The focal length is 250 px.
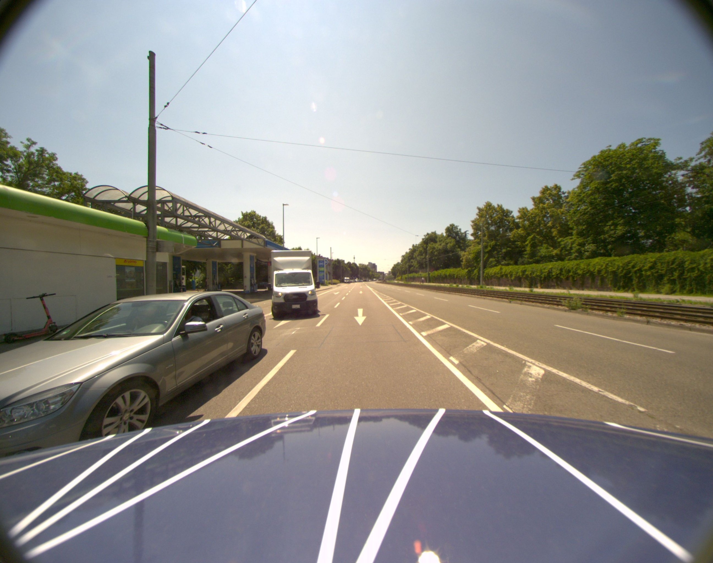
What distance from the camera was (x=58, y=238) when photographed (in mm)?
8164

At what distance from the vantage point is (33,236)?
754cm

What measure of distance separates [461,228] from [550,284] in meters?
51.7

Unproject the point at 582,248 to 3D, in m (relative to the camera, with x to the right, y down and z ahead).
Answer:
(22.56, -3.63, 25.18)

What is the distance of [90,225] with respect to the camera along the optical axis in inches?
318

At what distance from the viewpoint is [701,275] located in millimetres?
15548

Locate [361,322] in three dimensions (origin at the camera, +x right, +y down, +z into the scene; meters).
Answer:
(0.15, 1.47, 9.70)

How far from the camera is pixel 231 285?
4907 cm

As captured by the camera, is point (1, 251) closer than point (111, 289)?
Yes

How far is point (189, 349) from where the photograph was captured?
130 inches

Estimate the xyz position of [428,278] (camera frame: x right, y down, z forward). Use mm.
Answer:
(20690, -1548, 73035)

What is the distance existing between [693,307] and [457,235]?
6784 cm

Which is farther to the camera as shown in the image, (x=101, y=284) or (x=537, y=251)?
(x=537, y=251)

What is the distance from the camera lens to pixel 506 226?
43.9m

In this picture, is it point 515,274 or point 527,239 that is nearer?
point 515,274

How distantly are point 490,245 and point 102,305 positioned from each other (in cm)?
4740

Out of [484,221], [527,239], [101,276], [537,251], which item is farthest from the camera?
[484,221]

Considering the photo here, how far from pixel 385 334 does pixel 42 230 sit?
11.1 m

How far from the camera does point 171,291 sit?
15321 mm

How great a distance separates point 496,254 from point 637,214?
1806cm

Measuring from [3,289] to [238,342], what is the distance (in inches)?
322

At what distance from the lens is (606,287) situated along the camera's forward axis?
71.2 ft

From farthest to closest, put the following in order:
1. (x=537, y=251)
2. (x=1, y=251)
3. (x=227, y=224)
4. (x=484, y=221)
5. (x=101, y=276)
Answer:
1. (x=484, y=221)
2. (x=537, y=251)
3. (x=227, y=224)
4. (x=101, y=276)
5. (x=1, y=251)
